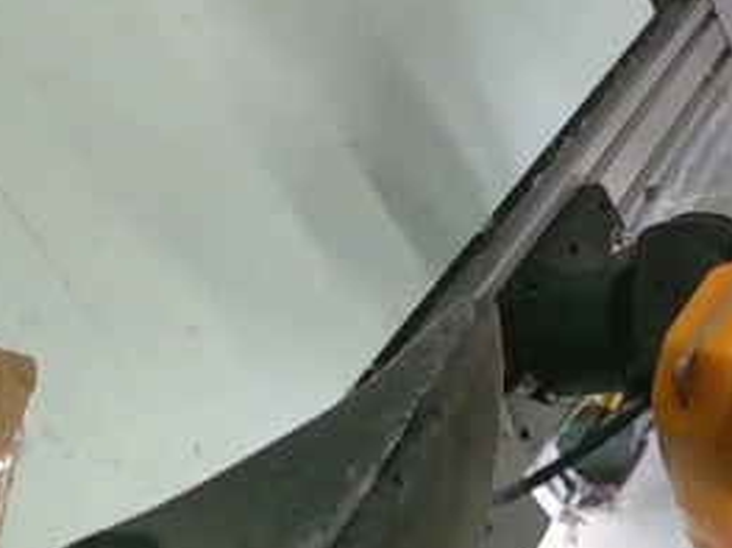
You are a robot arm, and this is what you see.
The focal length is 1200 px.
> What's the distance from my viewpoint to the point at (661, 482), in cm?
69.6
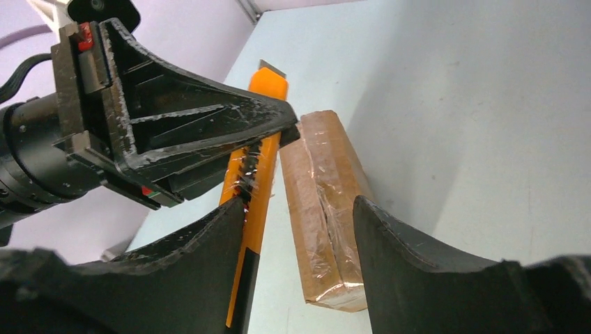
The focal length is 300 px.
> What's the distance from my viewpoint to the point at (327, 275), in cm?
25.4
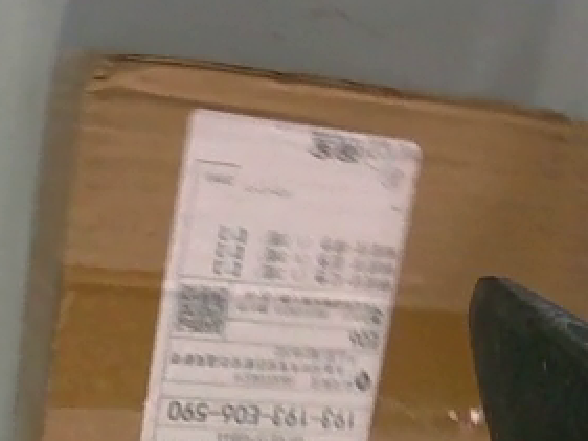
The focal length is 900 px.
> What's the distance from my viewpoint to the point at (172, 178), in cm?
26.0
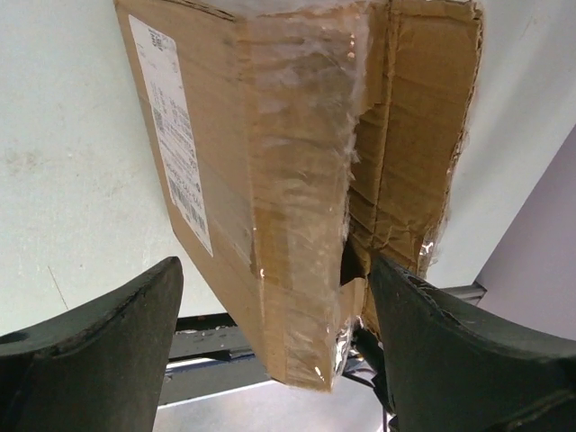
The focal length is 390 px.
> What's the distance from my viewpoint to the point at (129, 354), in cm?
9.6
